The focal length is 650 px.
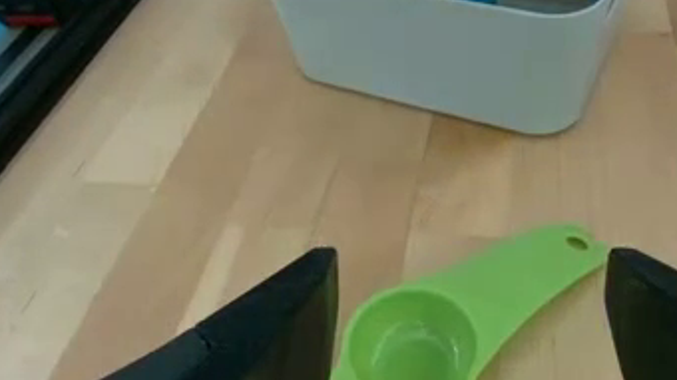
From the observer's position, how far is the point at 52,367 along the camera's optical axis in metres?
0.294

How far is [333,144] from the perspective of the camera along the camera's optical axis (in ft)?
1.181

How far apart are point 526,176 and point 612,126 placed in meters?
0.061

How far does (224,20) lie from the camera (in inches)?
18.30

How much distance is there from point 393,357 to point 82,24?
33.2cm

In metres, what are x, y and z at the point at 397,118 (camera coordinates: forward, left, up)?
(0.366, -0.034, 0.041)

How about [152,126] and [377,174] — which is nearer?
[377,174]

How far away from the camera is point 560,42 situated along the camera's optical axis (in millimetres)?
283

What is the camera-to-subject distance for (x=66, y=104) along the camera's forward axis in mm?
425

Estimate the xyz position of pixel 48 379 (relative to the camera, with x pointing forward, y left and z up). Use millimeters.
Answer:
(291, 122, -80)

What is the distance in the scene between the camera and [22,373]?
0.967ft

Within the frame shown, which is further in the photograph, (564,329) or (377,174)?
(377,174)

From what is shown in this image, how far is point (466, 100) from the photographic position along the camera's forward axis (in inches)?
13.35

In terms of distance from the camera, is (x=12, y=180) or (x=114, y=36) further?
(x=114, y=36)

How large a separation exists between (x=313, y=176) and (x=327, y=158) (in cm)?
1.4

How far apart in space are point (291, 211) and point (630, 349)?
249 millimetres

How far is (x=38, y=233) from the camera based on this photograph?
350mm

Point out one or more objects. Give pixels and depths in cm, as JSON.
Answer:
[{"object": "green cup", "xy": [445, 331], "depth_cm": 25.7}]
